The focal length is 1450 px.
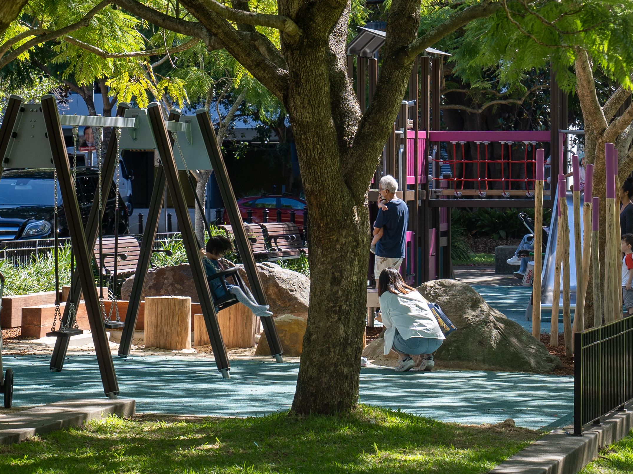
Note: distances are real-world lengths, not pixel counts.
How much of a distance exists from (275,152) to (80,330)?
30.6 m

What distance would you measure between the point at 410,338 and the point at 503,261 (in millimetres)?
19936

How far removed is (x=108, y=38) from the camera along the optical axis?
16049mm

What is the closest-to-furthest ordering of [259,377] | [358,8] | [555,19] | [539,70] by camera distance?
[555,19] → [259,377] → [358,8] → [539,70]

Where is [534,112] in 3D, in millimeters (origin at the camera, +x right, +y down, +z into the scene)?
(6616, -3771, 43679)

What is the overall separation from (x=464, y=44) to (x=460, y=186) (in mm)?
16198

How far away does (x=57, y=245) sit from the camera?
681 inches

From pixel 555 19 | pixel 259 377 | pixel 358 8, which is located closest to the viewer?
pixel 555 19

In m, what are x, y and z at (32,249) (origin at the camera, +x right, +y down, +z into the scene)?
(-4.64, 0.19, 23.89)

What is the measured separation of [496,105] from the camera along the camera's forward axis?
4239 cm

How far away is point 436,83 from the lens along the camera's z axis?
29.2 metres

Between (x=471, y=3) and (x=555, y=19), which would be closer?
(x=555, y=19)

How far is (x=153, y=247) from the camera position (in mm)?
21162

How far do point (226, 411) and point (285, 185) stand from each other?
35.8 metres

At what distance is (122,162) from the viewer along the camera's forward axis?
4469 centimetres

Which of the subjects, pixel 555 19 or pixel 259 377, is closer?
pixel 555 19

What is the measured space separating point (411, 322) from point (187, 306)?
3209 millimetres

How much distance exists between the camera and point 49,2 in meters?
12.6

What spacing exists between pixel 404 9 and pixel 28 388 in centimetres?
545

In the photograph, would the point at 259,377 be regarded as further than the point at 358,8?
No

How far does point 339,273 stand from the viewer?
11237mm

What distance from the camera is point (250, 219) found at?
113 feet

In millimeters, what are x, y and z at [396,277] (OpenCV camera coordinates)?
(845, 427, 15372)
